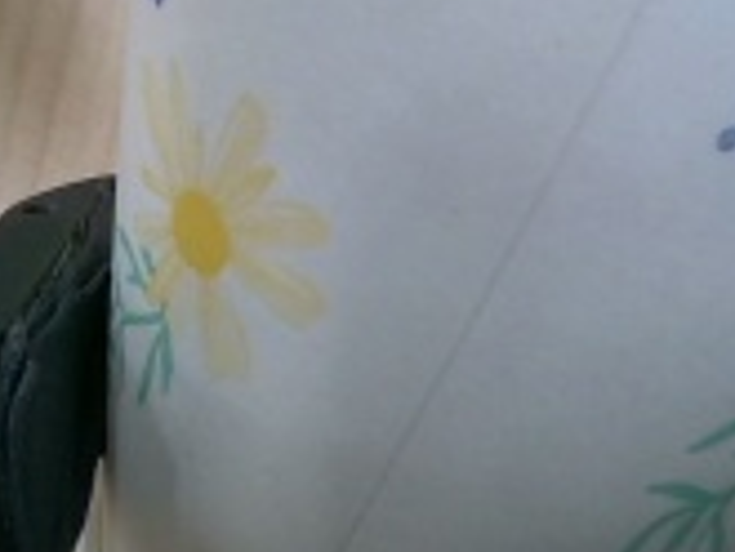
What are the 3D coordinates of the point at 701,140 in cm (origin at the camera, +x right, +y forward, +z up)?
(2.0, 5.9, 0.8)

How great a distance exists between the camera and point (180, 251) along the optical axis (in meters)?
0.071

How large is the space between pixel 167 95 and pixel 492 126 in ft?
0.078

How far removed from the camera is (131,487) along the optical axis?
0.083 meters

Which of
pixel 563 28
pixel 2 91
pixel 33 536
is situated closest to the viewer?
pixel 563 28

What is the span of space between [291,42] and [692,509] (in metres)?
0.045

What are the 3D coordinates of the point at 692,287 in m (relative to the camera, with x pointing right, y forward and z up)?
(0.021, 0.063, -0.001)

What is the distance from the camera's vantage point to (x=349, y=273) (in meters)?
0.064

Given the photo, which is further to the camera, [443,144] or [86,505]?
[86,505]

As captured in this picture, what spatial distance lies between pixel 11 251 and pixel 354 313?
0.037m

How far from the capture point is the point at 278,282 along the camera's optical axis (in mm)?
66

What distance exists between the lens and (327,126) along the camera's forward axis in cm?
6.1

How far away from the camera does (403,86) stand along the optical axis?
0.058m

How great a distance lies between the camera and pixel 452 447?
2.64 inches

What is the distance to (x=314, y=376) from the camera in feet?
0.222

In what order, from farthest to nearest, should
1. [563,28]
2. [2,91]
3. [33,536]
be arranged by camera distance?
[2,91] → [33,536] → [563,28]

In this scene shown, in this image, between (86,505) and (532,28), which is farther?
(86,505)

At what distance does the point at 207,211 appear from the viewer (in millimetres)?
67

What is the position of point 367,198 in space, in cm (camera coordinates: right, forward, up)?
(0.0, 6.2, 0.5)

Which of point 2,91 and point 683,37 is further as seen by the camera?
point 2,91

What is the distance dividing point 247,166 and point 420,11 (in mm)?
16

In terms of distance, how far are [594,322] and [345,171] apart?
0.019 m
